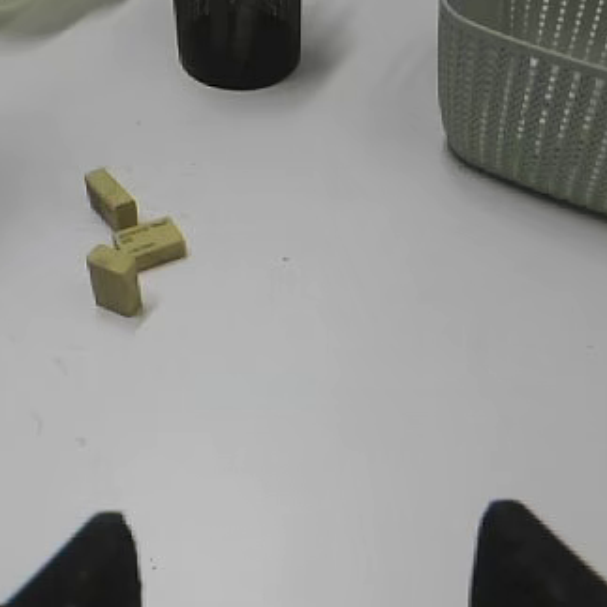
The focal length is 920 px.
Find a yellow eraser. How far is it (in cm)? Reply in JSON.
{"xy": [113, 269], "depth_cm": 42.9}
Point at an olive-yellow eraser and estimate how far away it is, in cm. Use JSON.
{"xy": [155, 243], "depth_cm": 46.6}
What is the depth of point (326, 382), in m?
0.43
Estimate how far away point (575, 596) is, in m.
0.09
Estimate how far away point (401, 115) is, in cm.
55.3
